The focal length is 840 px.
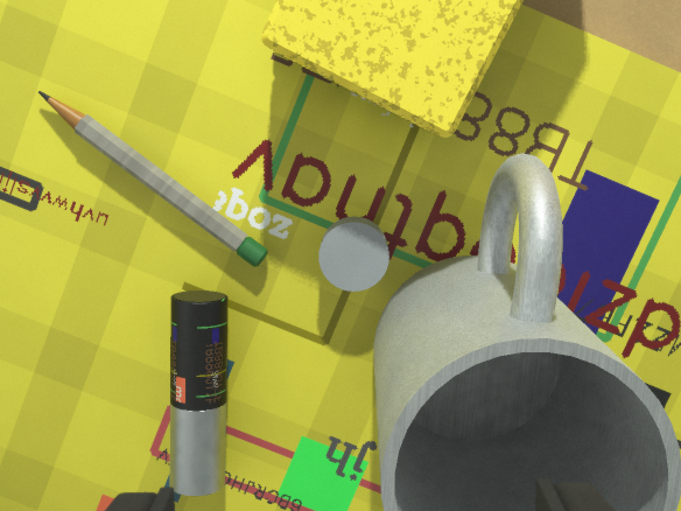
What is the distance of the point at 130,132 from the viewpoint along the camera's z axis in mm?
274

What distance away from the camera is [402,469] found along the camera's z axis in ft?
0.746

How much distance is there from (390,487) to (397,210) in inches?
4.42

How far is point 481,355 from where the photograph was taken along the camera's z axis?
0.180 m

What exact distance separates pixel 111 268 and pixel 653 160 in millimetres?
182

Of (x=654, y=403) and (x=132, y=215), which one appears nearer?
(x=654, y=403)

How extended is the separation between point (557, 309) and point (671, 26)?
112 mm

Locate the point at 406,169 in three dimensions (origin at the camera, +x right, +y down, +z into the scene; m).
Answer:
(0.021, -0.028, 0.274)

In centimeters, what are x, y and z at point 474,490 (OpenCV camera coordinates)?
(3.9, 6.9, 24.8)

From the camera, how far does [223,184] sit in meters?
0.276

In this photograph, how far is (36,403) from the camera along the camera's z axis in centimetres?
29.1

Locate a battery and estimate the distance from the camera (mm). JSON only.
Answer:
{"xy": [198, 391], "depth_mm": 270}

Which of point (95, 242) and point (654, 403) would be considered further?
point (95, 242)

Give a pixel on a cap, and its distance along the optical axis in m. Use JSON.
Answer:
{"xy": [353, 253], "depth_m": 0.265}

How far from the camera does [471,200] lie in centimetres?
27.5

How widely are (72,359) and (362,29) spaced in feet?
0.489

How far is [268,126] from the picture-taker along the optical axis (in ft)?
0.894

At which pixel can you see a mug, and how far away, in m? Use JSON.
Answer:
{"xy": [514, 397], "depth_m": 0.282}

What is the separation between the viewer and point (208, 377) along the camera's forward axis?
270mm

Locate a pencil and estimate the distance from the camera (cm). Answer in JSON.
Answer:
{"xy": [160, 182], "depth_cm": 27.0}
